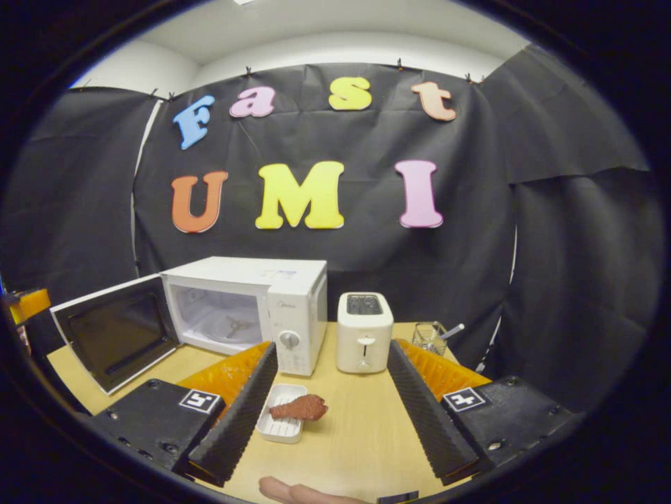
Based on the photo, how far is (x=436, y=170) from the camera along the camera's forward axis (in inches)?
29.70

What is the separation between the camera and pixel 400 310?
2.661ft

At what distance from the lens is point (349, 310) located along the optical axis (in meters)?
0.51

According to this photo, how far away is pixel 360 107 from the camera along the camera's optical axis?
0.78 m

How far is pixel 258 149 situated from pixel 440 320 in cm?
110.8

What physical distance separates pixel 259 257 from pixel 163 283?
440 mm

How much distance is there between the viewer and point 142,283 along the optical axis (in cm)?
39.2

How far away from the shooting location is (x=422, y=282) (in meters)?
0.79

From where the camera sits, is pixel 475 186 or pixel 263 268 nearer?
pixel 263 268

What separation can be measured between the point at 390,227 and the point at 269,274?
0.48 meters

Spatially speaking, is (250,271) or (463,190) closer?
(250,271)

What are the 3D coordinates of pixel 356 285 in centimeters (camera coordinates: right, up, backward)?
(8.0, -14.3, -82.4)

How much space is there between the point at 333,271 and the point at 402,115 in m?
0.80

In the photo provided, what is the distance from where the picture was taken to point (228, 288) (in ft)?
1.45

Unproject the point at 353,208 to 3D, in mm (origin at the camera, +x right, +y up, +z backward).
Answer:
(66, 179, -811)

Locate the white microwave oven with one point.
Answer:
[244,309]

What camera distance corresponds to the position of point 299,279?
482mm

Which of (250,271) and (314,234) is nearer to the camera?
(250,271)
